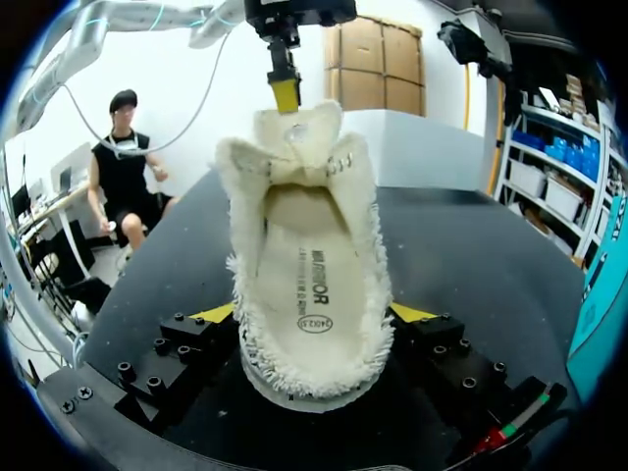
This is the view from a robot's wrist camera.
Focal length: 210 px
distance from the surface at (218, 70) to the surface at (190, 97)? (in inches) approximately 11.3 inches
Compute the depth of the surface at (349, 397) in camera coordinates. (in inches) approximately 2.6 inches
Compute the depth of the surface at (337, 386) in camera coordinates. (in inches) approximately 2.5 inches
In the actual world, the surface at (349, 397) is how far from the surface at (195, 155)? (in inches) approximately 66.2 inches
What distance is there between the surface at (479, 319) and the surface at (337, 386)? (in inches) approximately 4.9 inches
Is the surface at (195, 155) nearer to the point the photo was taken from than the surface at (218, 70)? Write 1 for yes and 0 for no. 0
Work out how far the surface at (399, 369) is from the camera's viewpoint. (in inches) approximately 3.6 inches
